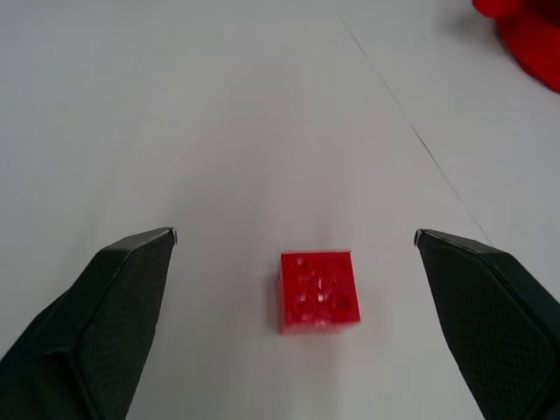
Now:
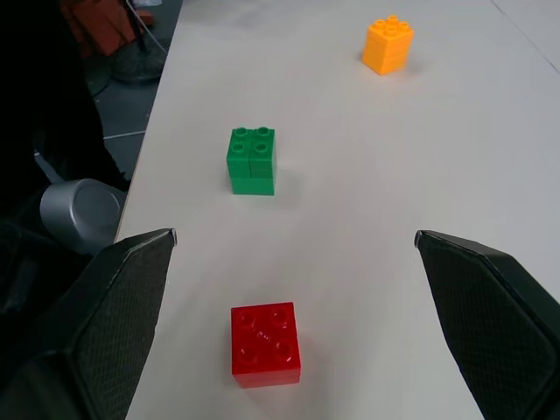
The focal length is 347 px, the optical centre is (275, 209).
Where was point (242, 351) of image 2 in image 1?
moved
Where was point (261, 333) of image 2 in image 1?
moved
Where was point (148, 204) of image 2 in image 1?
out of view
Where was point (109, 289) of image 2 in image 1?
on the gripper
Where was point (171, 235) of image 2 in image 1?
on the gripper
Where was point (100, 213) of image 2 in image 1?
out of view
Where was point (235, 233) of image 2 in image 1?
out of view
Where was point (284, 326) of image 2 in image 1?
moved
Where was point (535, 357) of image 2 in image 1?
on the gripper
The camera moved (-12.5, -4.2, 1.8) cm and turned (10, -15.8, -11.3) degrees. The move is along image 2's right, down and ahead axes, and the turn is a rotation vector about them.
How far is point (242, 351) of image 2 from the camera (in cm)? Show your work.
Same point in image 1: it moved, so can't triangulate
Depth by eye: about 15.1 cm
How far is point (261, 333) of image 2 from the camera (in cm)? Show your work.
Same point in image 1: it moved, so can't triangulate
Depth by eye: about 15.5 cm
